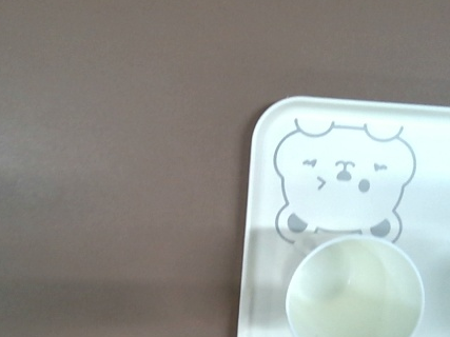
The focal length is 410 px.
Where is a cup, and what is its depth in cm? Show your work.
Location: (355, 293)
Edges: (286, 300), (423, 300)
Apparent size = 423 - 286 = 137 px
Actual size ≈ 9.4 cm
Depth = focal length · actual size / apparent size = 410 · 9.4 / 137 = 28.1 cm
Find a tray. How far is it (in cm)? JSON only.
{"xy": [449, 183], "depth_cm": 29.7}
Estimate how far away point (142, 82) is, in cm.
29.1
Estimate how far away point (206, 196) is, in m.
0.301
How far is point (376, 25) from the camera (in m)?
0.286
